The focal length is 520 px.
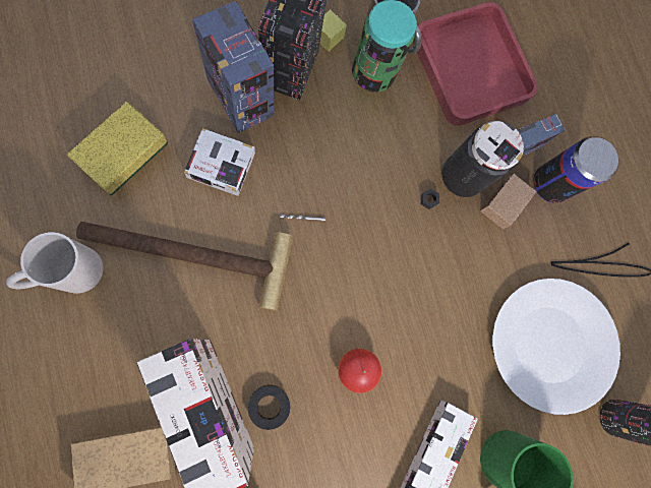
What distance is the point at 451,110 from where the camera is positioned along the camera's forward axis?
804 millimetres

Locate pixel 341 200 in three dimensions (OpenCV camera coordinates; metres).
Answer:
(0.024, -0.066, 0.787)

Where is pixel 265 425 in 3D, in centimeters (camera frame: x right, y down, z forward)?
(-8.1, 24.6, 69.9)

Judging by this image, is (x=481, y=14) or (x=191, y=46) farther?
(x=481, y=14)

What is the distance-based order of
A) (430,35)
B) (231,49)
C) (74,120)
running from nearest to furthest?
(231,49)
(74,120)
(430,35)

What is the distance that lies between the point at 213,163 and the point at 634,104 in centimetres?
70.5

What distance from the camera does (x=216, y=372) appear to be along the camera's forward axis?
25.35 inches

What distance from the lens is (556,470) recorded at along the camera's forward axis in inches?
26.80

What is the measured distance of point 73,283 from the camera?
66.0 cm

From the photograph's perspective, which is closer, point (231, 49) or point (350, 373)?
point (231, 49)

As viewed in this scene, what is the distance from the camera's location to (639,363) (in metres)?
0.787

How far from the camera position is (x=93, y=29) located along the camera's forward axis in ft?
2.618

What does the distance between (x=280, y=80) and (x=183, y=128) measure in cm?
16.4

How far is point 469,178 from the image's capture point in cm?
73.1

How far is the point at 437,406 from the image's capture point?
74.3 cm

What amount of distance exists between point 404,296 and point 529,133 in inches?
11.84

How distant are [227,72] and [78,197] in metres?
0.297
